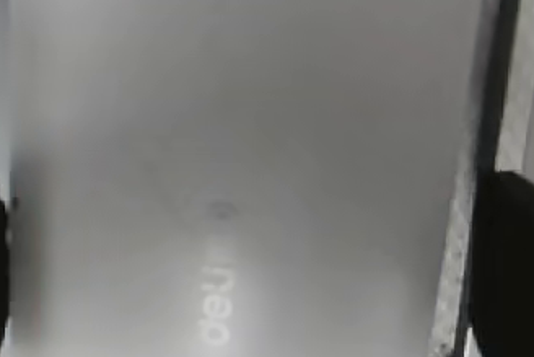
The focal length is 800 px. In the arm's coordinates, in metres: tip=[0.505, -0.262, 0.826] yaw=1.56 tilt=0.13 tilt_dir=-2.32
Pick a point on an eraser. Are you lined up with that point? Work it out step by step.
Eraser: at (240, 126)
Spot straight below the gripper: (235, 231)
Offset right in the picture ≈ 0.000 m
Offset up in the picture ≈ 0.019 m
Picture right, in the arm's axes = (cos(yaw), sin(yaw)) = (cos(1.56), sin(1.56)) = (0.011, 1.000)
Picture up, in the arm's axes = (-sin(yaw), cos(yaw)) = (-1.000, 0.011)
Move = offset right · picture right + offset up · picture up = 0.000 · (0.011, 1.000) + 0.019 · (-1.000, 0.011) = (-0.019, 0.000) m
Goal = tip + move = (0.505, -0.262) + (-0.019, 0.000) = (0.486, -0.262) m
Length of the move = √((-0.019)² + 0.000²) = 0.019 m
Lined up (within 0.02 m)? 0.019 < 0.02, so yes
